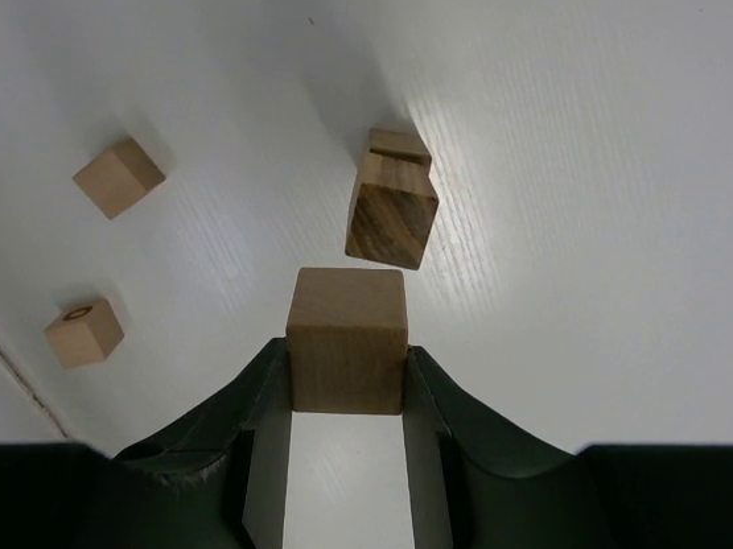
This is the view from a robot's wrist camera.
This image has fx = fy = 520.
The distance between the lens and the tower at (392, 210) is 19.1 cm.
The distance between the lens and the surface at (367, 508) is 41.7 cm.
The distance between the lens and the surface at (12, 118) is 28.7 cm.
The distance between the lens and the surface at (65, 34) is 27.0 cm.
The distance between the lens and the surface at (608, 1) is 26.8 cm.
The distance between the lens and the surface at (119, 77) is 28.0 cm.
